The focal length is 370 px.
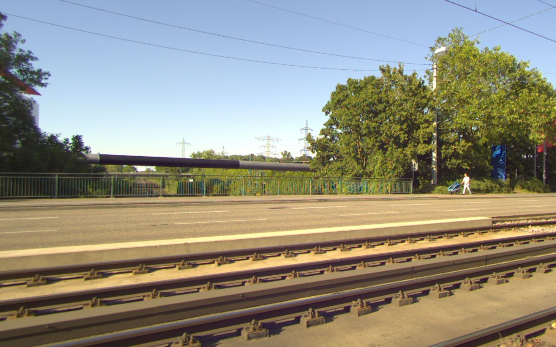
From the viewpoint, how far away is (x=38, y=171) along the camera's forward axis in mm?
20864

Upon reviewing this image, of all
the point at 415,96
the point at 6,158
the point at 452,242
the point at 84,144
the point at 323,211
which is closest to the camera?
the point at 452,242

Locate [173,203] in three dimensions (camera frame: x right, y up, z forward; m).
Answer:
(-4.81, -1.33, 17.55)

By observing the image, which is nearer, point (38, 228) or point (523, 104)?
point (38, 228)

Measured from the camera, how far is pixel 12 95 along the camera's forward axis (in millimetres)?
22639

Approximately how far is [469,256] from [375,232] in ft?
10.3

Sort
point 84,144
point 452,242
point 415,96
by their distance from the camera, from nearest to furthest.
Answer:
point 452,242, point 84,144, point 415,96

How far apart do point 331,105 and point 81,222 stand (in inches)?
1122

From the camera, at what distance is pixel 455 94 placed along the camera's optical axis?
32440 millimetres

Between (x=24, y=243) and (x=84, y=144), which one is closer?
(x=24, y=243)

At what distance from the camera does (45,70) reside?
24.0m

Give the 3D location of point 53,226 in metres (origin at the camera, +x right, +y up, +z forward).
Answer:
(-6.03, -1.37, 10.36)

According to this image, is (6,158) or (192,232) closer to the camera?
(192,232)

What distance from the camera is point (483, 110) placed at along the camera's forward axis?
32315 mm

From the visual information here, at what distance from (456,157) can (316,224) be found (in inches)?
1051

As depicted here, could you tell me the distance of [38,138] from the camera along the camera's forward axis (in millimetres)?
22311

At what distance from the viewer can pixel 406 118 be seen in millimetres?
34700

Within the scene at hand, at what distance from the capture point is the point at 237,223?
11.1 meters

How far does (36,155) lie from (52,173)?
1260 millimetres

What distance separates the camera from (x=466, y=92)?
3239 centimetres

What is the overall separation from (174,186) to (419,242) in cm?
1519

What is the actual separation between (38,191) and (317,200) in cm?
1544

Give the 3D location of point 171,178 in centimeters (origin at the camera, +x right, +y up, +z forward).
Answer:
(-585, -28, 2102)
